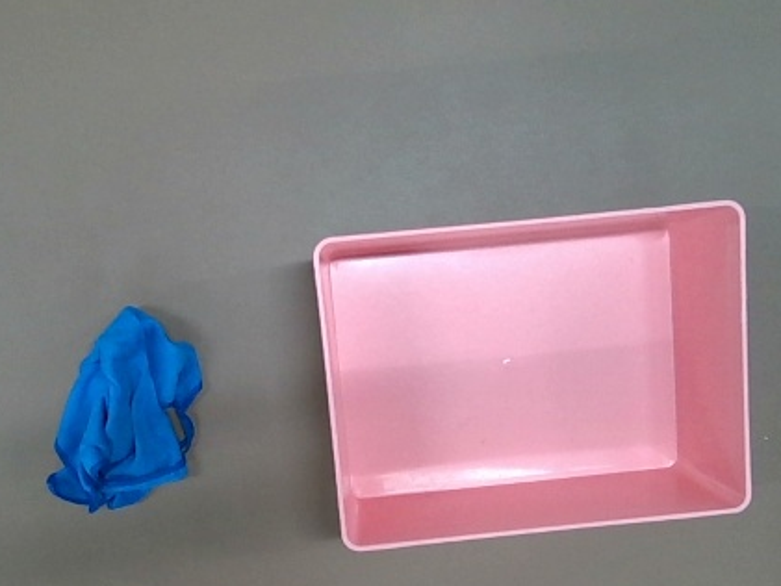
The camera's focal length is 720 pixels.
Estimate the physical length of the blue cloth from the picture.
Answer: Around 6.4 inches
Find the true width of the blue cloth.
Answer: Around 4.2 inches
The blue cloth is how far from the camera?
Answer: Around 23.3 inches
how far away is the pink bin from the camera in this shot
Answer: Around 24.7 inches
